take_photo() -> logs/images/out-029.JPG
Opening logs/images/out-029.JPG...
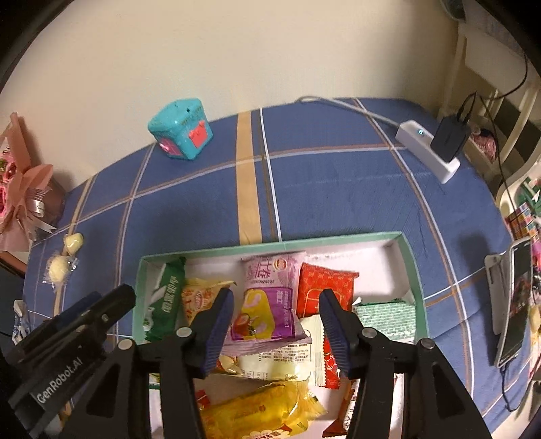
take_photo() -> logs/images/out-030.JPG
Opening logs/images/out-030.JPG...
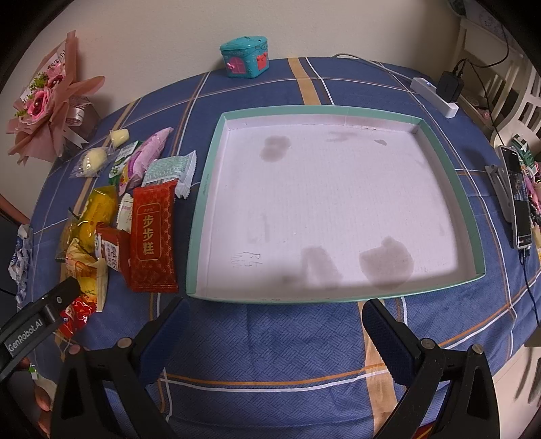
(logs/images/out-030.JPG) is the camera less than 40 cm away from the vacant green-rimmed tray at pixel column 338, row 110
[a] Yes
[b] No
[a] Yes
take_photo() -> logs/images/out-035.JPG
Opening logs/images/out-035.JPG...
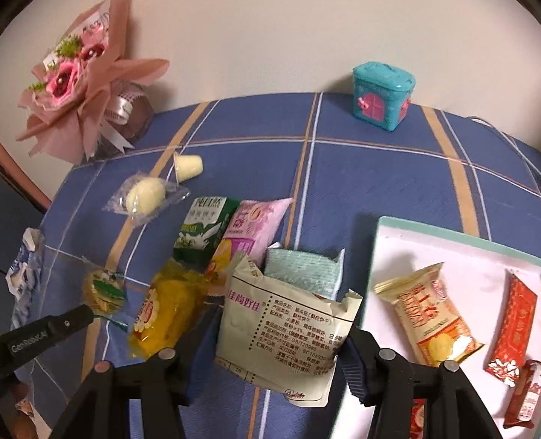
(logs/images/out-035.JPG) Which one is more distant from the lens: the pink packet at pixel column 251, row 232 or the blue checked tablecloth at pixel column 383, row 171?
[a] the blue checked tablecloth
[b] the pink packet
[a] the blue checked tablecloth
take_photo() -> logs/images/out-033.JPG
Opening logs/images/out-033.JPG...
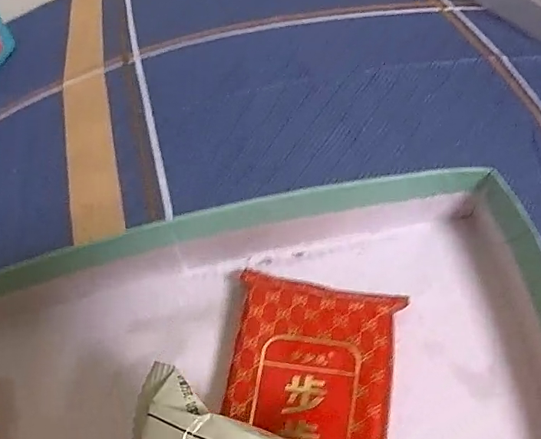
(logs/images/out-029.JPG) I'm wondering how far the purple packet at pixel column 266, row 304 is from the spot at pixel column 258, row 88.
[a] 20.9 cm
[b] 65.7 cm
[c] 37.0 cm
[c] 37.0 cm
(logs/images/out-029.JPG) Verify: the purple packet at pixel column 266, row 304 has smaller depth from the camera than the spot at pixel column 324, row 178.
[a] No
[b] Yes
[b] Yes
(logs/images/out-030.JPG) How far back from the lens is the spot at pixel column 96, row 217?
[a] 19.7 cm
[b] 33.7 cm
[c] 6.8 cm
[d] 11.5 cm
[a] 19.7 cm
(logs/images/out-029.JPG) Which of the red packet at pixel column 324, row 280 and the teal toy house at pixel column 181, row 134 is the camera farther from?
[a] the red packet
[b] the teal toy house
[b] the teal toy house
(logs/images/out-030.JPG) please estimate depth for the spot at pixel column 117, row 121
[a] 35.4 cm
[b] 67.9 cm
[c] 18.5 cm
[a] 35.4 cm
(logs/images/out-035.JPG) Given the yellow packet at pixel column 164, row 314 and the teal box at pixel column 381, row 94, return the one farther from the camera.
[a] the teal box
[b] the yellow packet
[a] the teal box
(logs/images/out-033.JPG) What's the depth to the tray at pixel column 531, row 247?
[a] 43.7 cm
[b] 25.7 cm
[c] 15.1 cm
[c] 15.1 cm
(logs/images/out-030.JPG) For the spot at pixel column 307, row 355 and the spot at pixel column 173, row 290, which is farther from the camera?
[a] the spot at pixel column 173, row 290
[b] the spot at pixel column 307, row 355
[a] the spot at pixel column 173, row 290
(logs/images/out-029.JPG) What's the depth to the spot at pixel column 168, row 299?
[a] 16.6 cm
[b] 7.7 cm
[a] 16.6 cm
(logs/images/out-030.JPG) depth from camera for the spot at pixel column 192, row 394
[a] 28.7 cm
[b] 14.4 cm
[b] 14.4 cm
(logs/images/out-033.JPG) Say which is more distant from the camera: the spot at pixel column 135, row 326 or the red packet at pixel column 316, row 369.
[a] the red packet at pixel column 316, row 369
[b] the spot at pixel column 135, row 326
[b] the spot at pixel column 135, row 326
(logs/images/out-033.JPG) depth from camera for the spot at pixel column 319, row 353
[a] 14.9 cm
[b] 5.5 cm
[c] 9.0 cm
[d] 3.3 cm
[a] 14.9 cm
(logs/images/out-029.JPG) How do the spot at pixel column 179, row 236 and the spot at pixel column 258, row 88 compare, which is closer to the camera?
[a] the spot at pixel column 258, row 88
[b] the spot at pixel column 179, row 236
[b] the spot at pixel column 179, row 236
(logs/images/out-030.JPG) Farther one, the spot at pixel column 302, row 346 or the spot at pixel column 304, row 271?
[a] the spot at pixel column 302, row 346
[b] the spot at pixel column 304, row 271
[b] the spot at pixel column 304, row 271
